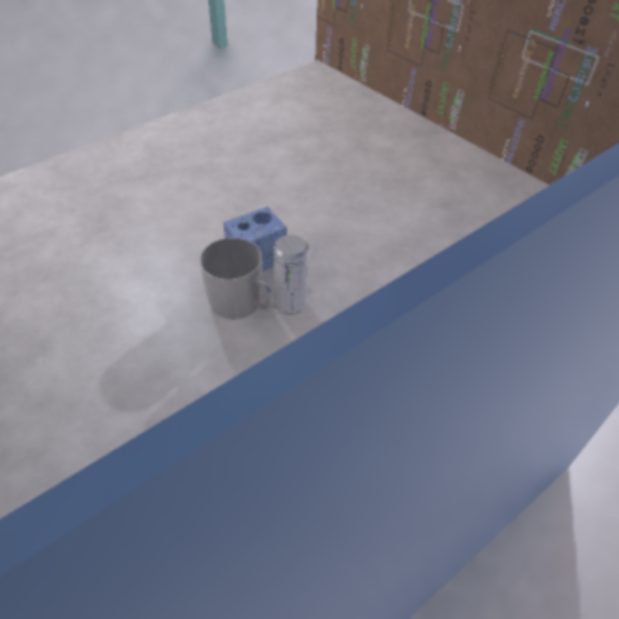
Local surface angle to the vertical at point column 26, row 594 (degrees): 0
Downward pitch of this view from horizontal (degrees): 48
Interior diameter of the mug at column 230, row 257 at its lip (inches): 4
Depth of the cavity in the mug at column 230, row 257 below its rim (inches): 4
